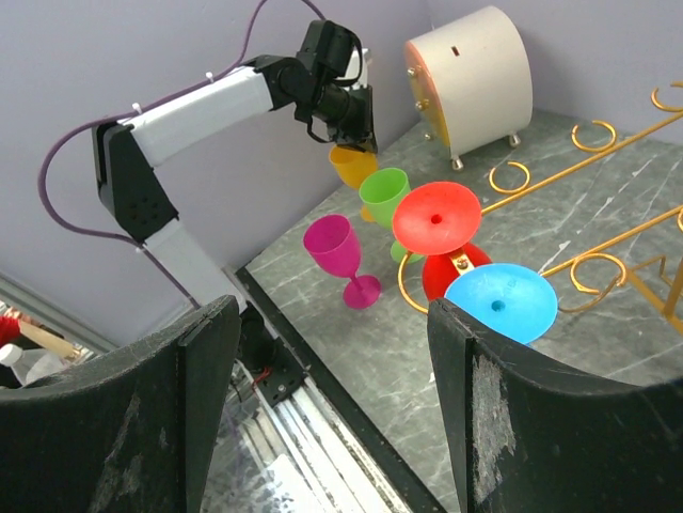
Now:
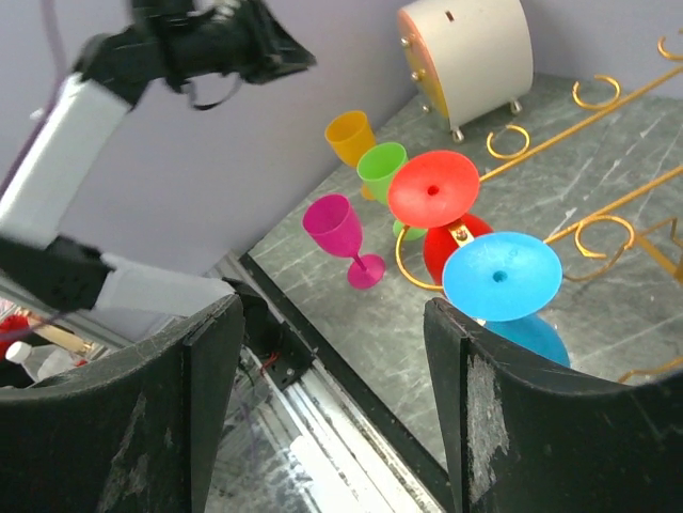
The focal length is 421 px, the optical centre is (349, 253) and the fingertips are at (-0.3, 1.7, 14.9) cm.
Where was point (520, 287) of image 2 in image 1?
[517, 317]
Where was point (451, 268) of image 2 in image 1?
[452, 295]
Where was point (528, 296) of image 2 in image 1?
[525, 327]
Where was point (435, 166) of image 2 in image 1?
[440, 196]
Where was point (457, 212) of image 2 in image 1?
[459, 241]
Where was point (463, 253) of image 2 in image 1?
[464, 281]
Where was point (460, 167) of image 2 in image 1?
[463, 198]
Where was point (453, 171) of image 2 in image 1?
[456, 202]
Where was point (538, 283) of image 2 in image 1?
[534, 315]
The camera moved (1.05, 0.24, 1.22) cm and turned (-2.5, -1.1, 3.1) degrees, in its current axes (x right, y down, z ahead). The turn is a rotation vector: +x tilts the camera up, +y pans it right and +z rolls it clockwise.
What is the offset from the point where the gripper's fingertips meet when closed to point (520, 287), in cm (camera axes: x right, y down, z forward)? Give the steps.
Match in image 1: (517, 317)
Lens distortion: small
With the camera's turn undone = (517, 317) rotated by (2.5, 1.1, -3.1) degrees = (528, 289)
Shift in x = 528 − 520 = 8 px, too small to triangulate
Depth by eye ≈ 26.7 cm
Right of the camera = (x − centre x) × depth ÷ focal length = (520 − 349) × 26.7 ÷ 421 = 10.8 cm
Down from the camera = (y − centre y) × depth ÷ focal length = (287 − 253) × 26.7 ÷ 421 = 2.2 cm
From the fingertips = (right, down, depth) − fingertips = (10.8, 2.2, 26.7) − (-0.3, 1.7, 14.9) = (11.1, 0.5, 11.8) cm
Between the fingers? no
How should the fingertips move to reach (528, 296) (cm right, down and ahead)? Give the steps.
Match in image 1: (525, 327)
Lens distortion: small
With the camera's turn undone = (525, 327) rotated by (2.5, 1.1, -3.1) degrees = (537, 299)
Shift in x = 537 − 528 = 9 px, too small to triangulate
Depth by eye ≈ 26.0 cm
Right of the camera ≈ 11.2 cm
Down from the camera ≈ 2.7 cm
From the fingertips = (right, down, depth) − fingertips = (11.2, 2.7, 26.0) − (-0.3, 1.7, 14.9) = (11.5, 1.0, 11.1) cm
Between the fingers? no
